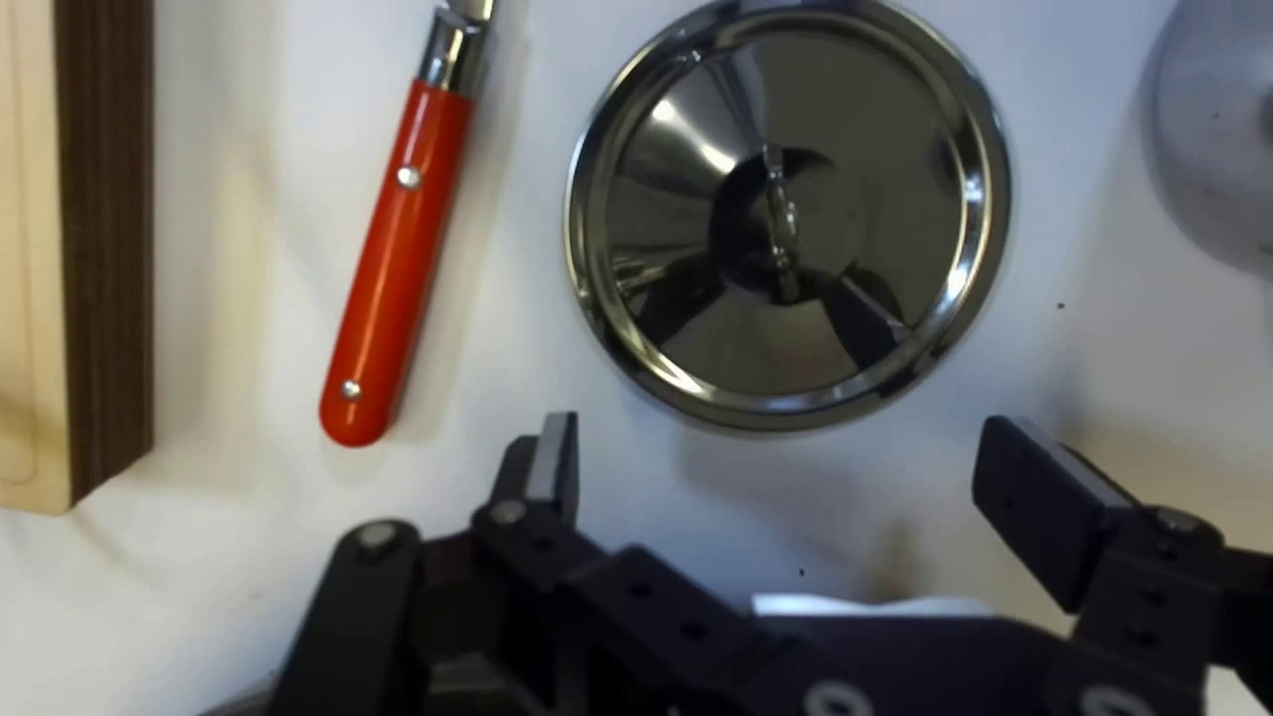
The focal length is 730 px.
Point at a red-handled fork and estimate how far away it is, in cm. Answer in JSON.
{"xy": [398, 268], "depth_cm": 16.3}
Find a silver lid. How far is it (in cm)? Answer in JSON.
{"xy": [786, 210], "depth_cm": 16.6}
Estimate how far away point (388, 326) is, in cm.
16.7
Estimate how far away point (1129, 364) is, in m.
0.177
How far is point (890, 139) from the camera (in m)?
0.161
